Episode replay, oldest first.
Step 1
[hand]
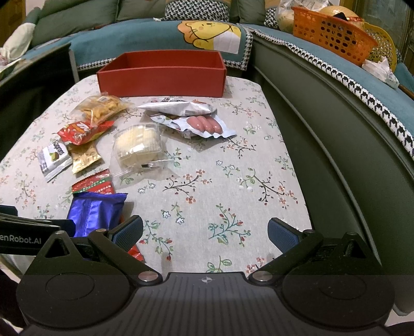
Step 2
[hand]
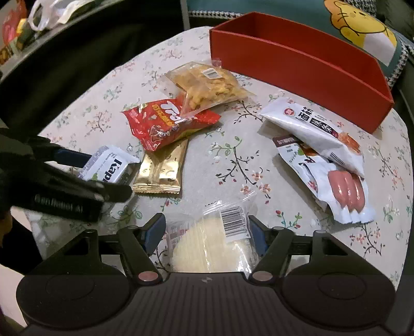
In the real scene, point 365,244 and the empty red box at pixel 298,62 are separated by 236 mm, point to point.
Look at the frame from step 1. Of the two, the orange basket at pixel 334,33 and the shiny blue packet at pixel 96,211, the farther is the orange basket.
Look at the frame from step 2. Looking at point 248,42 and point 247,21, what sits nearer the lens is point 248,42.
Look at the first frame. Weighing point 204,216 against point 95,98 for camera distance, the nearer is point 204,216.
